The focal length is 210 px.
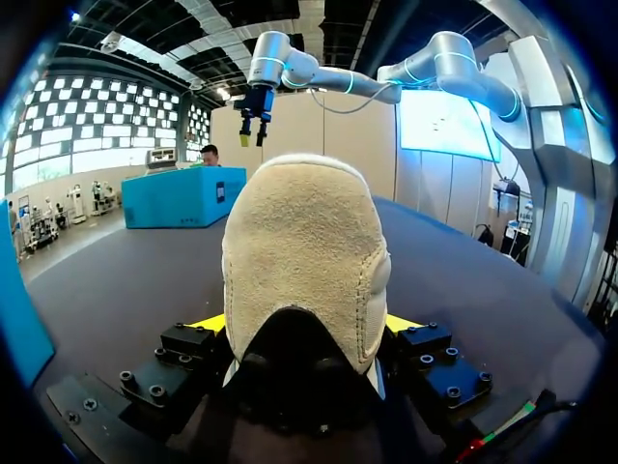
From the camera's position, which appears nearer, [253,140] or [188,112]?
[253,140]

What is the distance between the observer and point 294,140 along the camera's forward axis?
221.7 centimetres

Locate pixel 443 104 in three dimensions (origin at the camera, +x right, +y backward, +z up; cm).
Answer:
(129.0, -130.2, 124.7)

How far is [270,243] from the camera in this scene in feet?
0.239

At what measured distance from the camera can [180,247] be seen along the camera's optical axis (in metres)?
0.312

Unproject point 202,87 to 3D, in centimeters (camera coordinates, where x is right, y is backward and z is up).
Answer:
(-320.5, -437.1, 455.7)

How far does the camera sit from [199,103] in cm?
503.8

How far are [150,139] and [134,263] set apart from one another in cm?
647.0

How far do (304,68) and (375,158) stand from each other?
179.0 cm

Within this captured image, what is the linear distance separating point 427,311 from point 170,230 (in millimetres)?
516

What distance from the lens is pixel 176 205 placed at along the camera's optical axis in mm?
410

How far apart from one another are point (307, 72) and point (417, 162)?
1.926 metres

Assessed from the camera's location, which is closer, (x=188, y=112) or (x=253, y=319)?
(x=253, y=319)

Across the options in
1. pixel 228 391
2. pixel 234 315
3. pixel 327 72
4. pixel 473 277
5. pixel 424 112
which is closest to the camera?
pixel 228 391

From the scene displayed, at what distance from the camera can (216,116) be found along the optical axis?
7.426ft

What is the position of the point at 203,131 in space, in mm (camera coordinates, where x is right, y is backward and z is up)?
(-3456, -5505, 3482)

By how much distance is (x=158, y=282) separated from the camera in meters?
0.198

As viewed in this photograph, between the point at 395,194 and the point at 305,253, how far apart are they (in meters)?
2.312

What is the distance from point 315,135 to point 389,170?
0.926m

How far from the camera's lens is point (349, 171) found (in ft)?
0.248

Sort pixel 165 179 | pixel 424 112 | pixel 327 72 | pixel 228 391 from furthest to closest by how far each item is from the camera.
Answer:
pixel 424 112, pixel 327 72, pixel 165 179, pixel 228 391

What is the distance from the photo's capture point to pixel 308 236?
0.072 meters

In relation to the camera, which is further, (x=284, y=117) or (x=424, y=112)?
(x=284, y=117)
